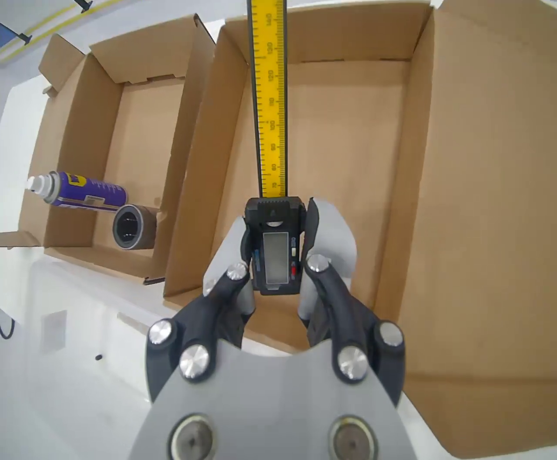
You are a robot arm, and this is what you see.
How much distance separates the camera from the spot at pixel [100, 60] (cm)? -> ~30.0 centimetres
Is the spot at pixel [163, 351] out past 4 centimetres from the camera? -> yes
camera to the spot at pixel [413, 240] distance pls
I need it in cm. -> ~15.1 centimetres
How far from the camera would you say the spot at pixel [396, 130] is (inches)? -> ~8.7 inches
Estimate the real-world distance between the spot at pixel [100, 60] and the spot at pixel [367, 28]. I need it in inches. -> ~15.3 inches
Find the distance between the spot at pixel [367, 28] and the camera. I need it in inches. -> ~7.8 inches
